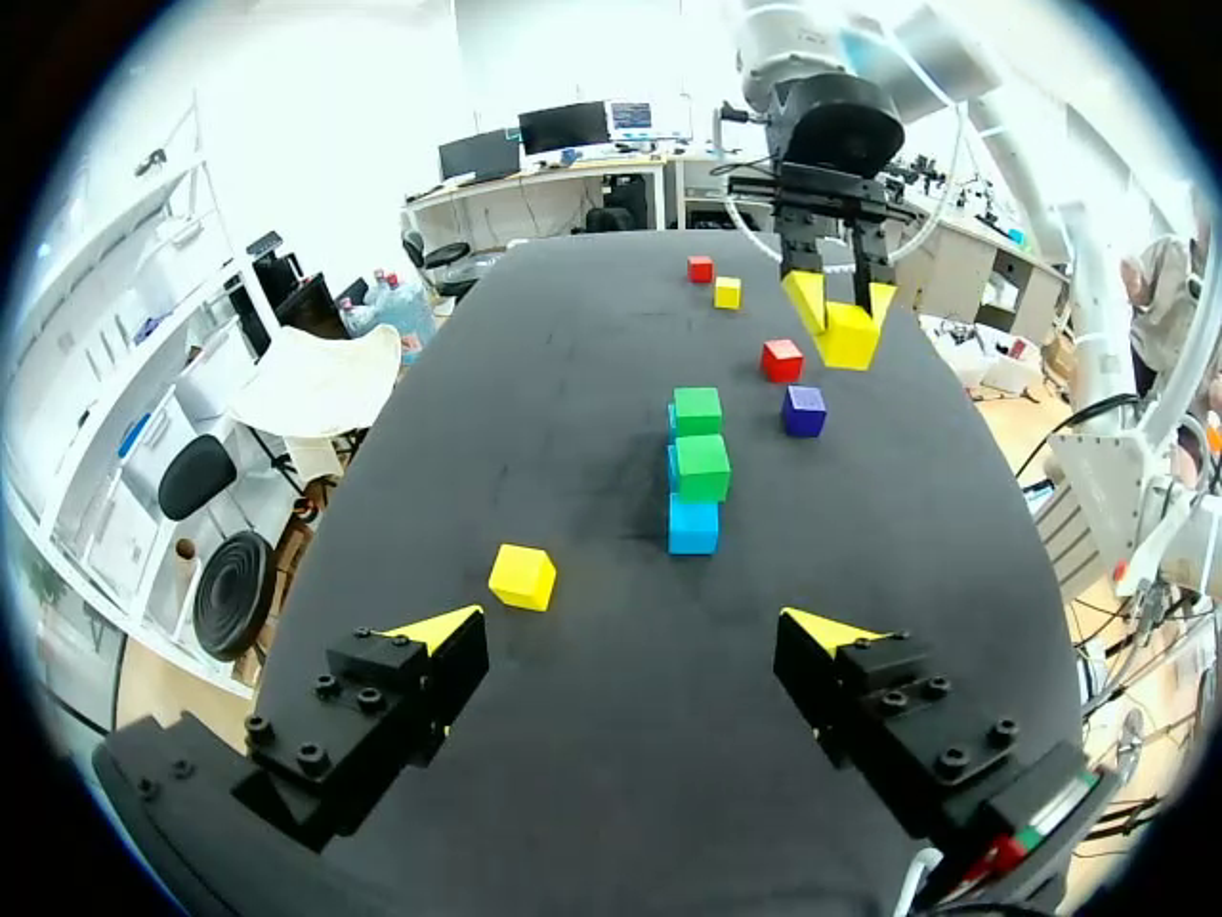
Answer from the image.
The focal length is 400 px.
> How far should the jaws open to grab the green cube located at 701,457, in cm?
3.1 cm
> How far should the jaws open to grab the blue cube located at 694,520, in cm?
3.1 cm
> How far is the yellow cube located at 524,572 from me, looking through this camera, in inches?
9.1 in
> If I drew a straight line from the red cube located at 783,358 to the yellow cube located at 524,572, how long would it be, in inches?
11.5 in
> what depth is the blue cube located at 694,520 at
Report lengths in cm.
24.6 cm
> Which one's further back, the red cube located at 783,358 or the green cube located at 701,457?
the red cube
